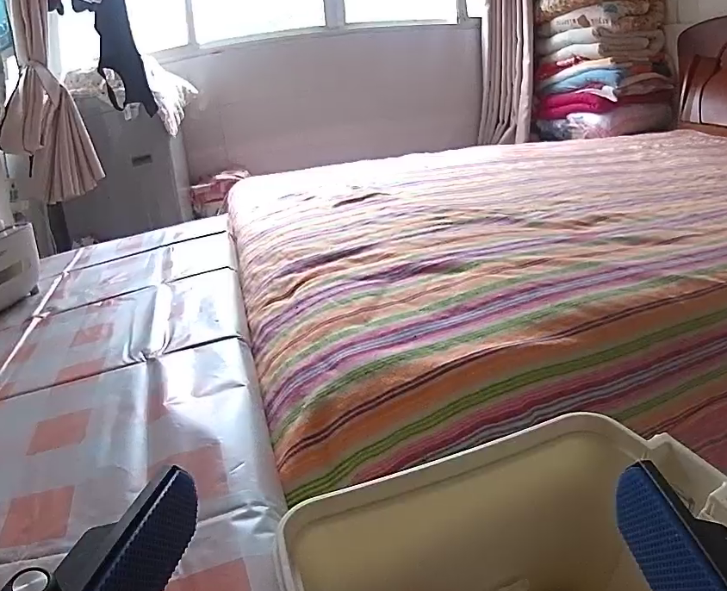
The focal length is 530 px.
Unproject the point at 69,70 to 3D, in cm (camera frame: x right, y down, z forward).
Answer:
(-120.8, -92.6, 177.4)

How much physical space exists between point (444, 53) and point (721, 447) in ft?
9.240

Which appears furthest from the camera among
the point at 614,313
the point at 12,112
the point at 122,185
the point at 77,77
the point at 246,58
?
the point at 246,58

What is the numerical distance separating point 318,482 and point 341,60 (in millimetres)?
2747

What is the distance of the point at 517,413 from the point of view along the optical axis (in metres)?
0.368

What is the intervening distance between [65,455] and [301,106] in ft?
8.667

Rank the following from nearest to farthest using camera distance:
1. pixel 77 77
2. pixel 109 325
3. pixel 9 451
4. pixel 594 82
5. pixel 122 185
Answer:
pixel 9 451, pixel 109 325, pixel 77 77, pixel 122 185, pixel 594 82

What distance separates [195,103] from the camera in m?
2.538

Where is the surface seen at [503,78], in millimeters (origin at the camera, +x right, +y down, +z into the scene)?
(768, -1237, 2745)

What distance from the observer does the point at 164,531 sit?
9.1 centimetres

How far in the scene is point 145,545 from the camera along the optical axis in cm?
8.4

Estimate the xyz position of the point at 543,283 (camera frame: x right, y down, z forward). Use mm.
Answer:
(161, -12, 457)

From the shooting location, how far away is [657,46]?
2.224 metres

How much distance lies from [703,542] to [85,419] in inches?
15.48

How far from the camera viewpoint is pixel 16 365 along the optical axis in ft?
1.531

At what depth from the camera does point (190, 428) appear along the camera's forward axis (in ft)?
1.065

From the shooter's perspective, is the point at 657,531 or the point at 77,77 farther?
the point at 77,77

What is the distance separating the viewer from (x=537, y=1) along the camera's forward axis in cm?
252.7

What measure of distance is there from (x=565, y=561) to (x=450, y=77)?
2.970 metres

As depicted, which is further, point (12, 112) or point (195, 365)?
point (12, 112)

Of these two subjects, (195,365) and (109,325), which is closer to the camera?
(195,365)

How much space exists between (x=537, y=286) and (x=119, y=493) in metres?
0.372

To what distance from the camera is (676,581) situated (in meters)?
0.070
